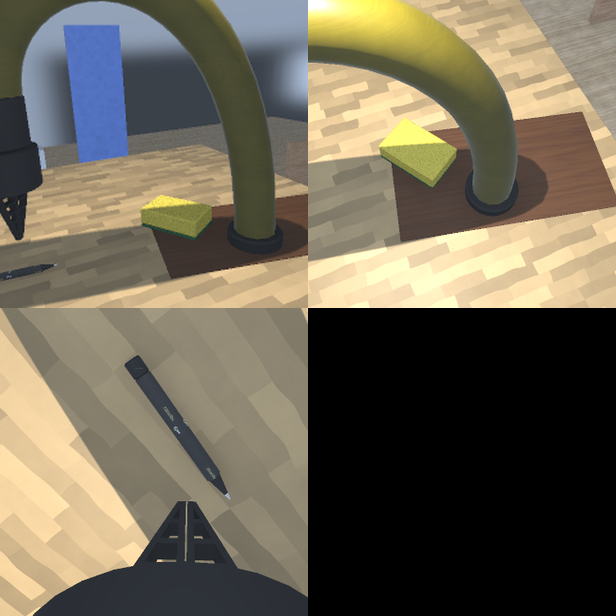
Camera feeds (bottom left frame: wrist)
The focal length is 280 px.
(1) You're looking through the wrist camera. How would you move to aim straight at the marker?
A: left 0.008 m, then down 0.029 m B: left 0.008 m, then up 0.029 m
Solution: B
(2) Looking at this photo, what's the depth of the marker?
A: 1.613 m B: 0.383 m C: 0.786 m D: 0.187 m
Solution: D
